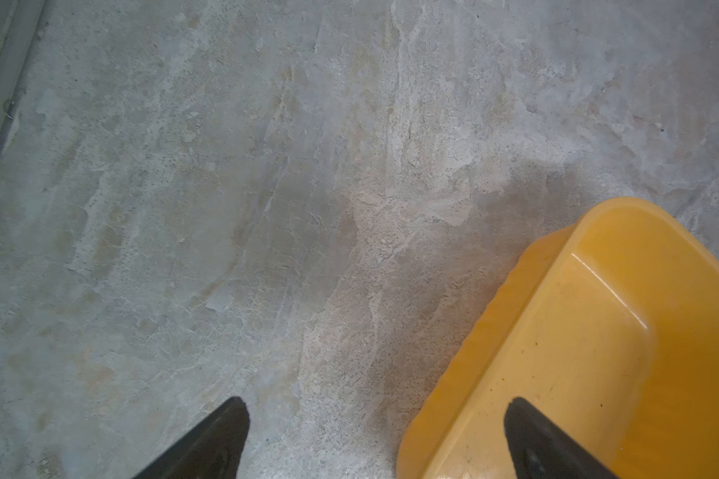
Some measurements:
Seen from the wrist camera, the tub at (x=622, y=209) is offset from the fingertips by 15.4 cm right.
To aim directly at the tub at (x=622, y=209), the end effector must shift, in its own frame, up.
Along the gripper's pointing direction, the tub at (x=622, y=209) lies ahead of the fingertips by 10.1 cm.
